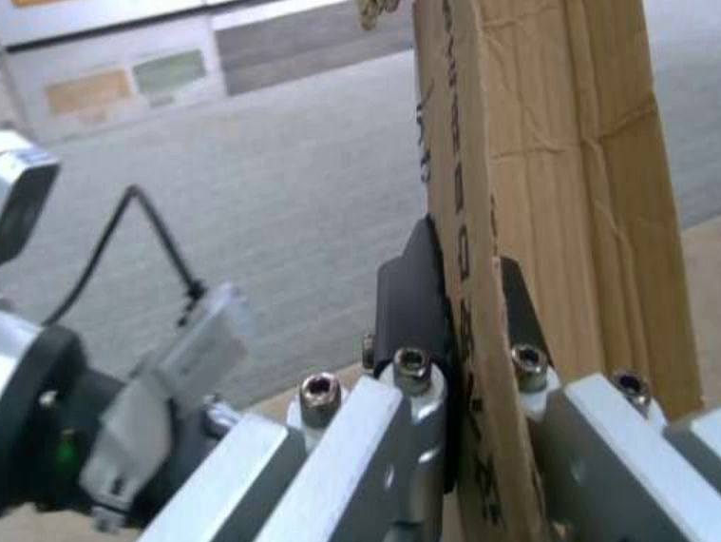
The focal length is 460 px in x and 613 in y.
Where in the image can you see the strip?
(550, 147)

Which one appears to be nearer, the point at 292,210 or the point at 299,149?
the point at 292,210

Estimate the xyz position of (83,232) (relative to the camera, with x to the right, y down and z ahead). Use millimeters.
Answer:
(-972, -104, 1679)

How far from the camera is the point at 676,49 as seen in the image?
1.994 meters

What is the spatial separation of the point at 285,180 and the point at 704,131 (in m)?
1.403

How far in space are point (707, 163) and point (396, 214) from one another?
89.4 cm

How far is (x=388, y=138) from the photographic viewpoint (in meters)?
1.775

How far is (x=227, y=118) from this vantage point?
234.2 cm

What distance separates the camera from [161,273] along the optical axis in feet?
4.320

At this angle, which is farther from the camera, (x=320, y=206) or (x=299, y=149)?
(x=299, y=149)

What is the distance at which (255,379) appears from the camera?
94.1 centimetres

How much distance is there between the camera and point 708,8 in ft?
8.107

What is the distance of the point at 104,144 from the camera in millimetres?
2387

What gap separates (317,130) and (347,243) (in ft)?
2.737

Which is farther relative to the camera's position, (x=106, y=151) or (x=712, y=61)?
(x=106, y=151)

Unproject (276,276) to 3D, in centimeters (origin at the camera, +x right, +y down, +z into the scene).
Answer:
(-21.3, 0.9, 120.2)

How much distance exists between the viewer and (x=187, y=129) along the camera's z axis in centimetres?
232.2

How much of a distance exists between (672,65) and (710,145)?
2.517 feet
